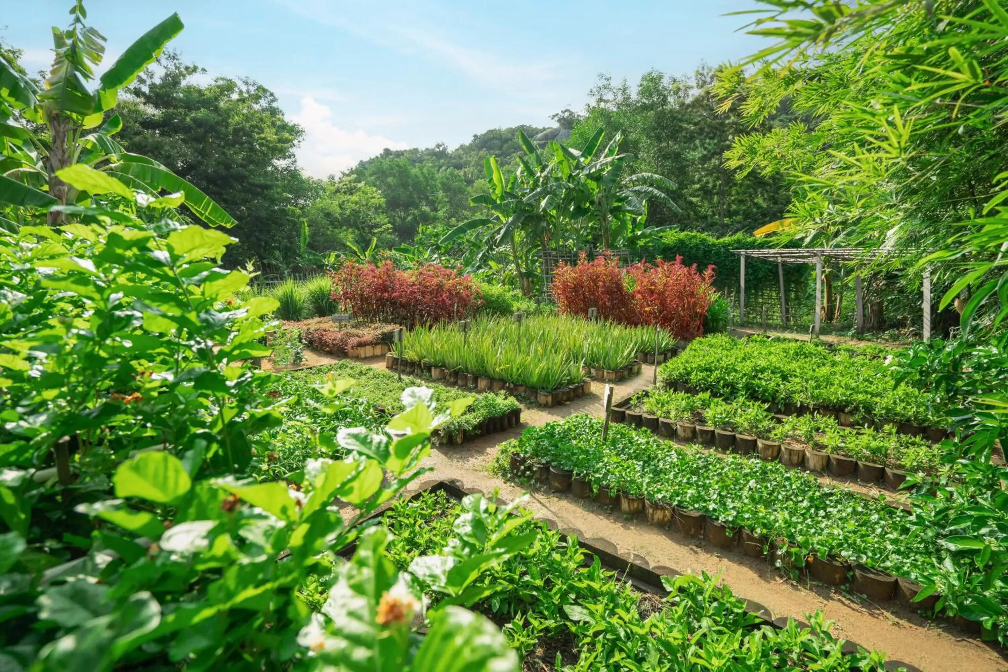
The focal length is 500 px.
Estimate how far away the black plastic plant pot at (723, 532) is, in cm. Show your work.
Edges: (705, 529), (737, 541)
Actual size ≈ 23.9 cm
Apparent size = sqrt((737 - 705)^2 + (541 - 529)^2) = 34 px
Distance from the camera = focal length * actual size / apparent size = 500 * 23.9 / 34 = 351.5 cm
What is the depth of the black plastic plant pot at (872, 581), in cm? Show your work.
Edges: (852, 577), (895, 592)
Actual size ≈ 26.3 cm
Apparent size = sqrt((895 - 852)^2 + (592 - 577)^2) = 46 px
Distance from the camera = focal length * actual size / apparent size = 500 * 26.3 / 46 = 285.9 cm
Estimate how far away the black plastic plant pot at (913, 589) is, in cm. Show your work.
Edges: (896, 578), (938, 600)
Actual size ≈ 26.9 cm
Apparent size = sqrt((938 - 896)^2 + (600 - 578)^2) = 47 px
Distance from the camera = focal length * actual size / apparent size = 500 * 26.9 / 47 = 286.2 cm
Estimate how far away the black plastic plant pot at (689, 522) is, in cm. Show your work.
Edges: (673, 511), (705, 519)
Actual size ≈ 23.7 cm
Apparent size = sqrt((705 - 673)^2 + (519 - 511)^2) = 33 px
Distance from the camera = focal length * actual size / apparent size = 500 * 23.7 / 33 = 359.1 cm
